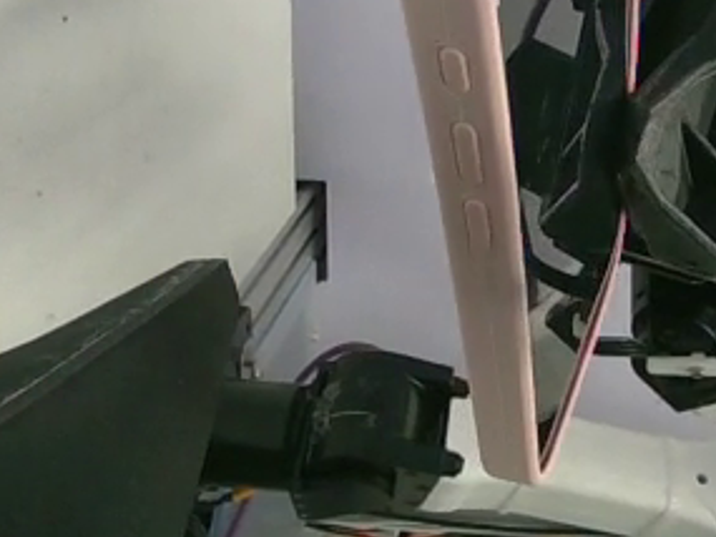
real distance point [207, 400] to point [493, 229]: 47 mm
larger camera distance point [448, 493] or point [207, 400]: Point [448, 493]
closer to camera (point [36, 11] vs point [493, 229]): Point [493, 229]
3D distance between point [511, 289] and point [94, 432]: 63 mm
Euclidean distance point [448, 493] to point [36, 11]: 325 mm
